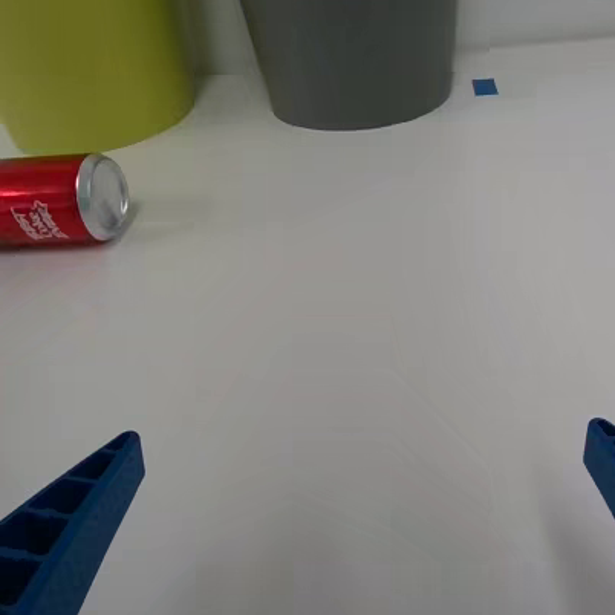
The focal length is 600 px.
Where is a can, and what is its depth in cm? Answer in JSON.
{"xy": [45, 201], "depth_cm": 33.1}
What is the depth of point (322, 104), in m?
0.456
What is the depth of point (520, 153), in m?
0.409
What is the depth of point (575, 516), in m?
0.197
